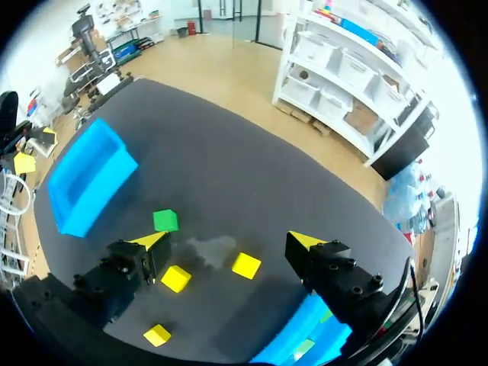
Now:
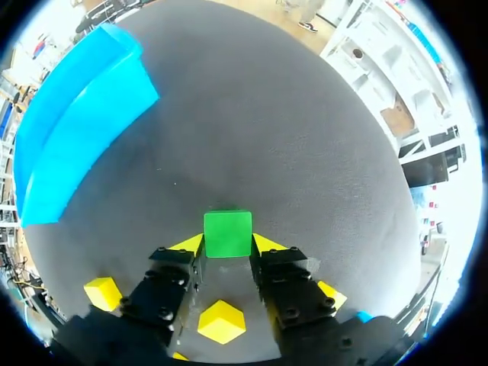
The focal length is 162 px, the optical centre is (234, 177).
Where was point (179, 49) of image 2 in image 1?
[145, 135]
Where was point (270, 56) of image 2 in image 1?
[192, 129]
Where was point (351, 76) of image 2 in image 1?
[306, 98]
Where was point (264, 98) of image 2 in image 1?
[188, 157]
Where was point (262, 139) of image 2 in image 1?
[187, 178]
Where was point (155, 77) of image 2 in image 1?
[136, 154]
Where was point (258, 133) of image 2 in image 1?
[185, 176]
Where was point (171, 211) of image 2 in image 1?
[149, 218]
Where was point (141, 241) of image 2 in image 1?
[136, 235]
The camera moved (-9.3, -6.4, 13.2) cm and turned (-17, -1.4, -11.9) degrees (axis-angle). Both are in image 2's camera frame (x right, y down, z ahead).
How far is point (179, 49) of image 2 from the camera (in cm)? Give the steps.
Same point in image 1: (145, 135)
Lens distortion: too large to triangulate
Depth by eye: about 14.7 cm
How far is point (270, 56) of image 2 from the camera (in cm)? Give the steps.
Same point in image 1: (192, 129)
Lens distortion: too large to triangulate
Depth by eye: about 15.3 cm
